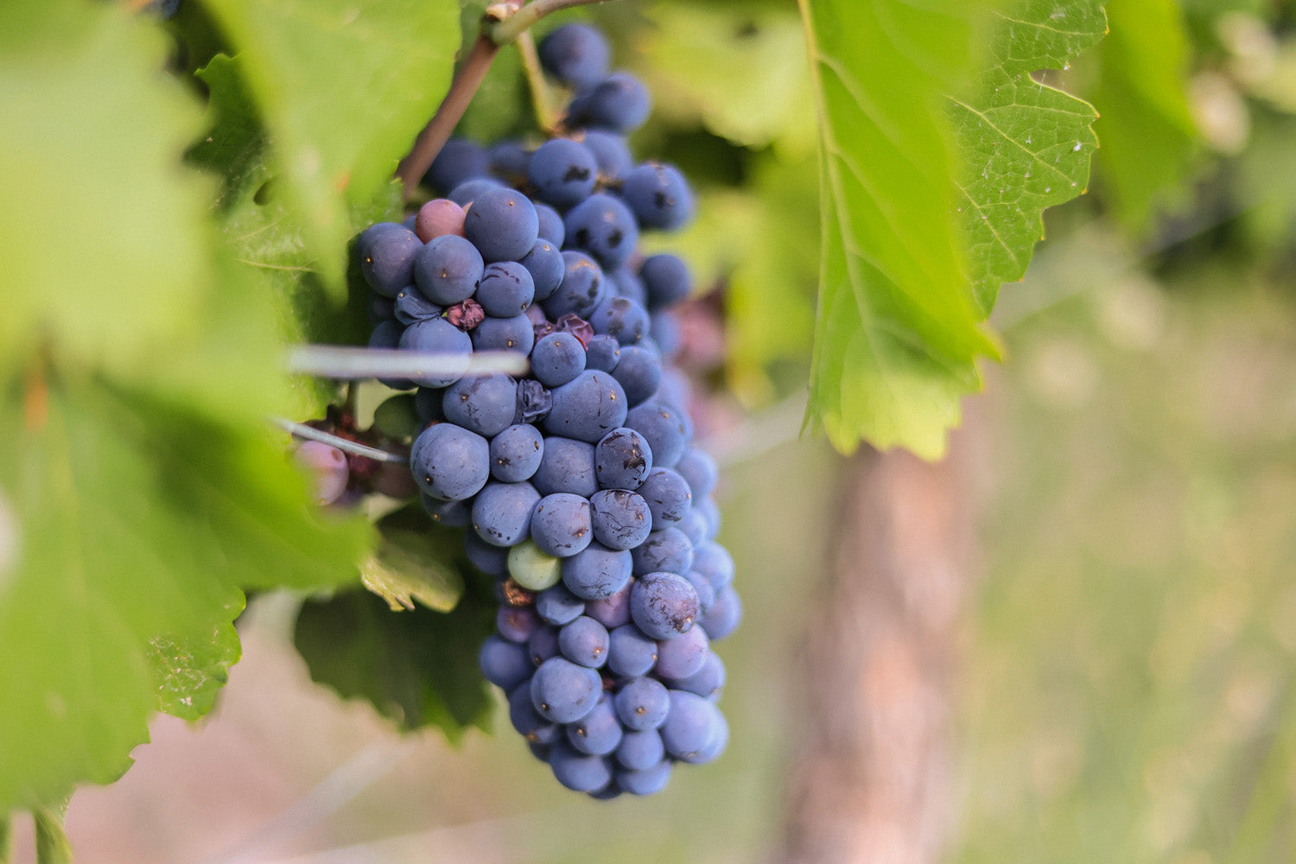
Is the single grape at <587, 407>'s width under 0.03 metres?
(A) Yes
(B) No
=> (A) Yes
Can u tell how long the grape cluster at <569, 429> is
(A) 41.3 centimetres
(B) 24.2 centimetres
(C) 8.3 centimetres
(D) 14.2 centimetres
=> (D) 14.2 centimetres
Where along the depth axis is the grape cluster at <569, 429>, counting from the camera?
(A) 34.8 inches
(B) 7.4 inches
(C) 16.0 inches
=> (B) 7.4 inches
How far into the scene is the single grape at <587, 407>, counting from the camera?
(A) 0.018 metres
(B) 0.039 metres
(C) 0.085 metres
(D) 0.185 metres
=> (D) 0.185 metres
